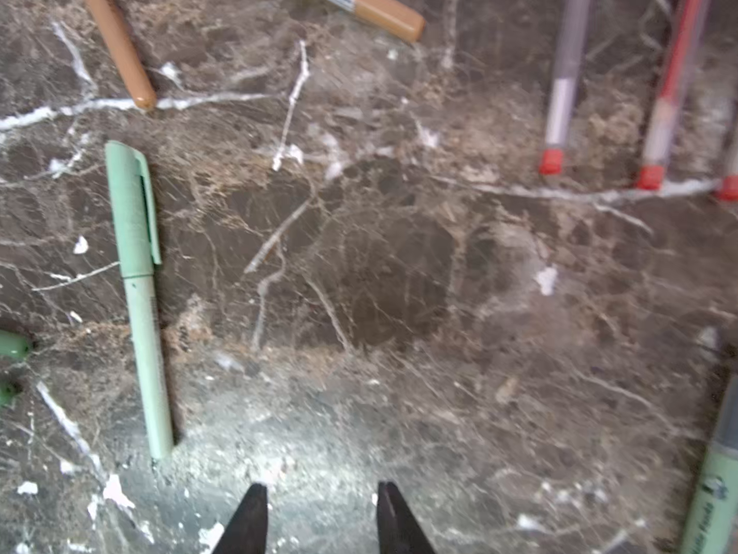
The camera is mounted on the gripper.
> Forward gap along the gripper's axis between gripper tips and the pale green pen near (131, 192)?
about 9.6 centimetres
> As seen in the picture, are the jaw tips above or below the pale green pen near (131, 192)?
below
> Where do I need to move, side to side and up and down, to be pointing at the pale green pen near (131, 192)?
left 8.3 centimetres, up 4.8 centimetres
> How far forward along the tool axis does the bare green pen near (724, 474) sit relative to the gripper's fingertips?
about 2.7 centimetres
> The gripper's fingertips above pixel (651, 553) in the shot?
yes
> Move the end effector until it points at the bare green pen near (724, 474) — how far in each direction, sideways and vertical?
right 16.3 centimetres, down 4.1 centimetres
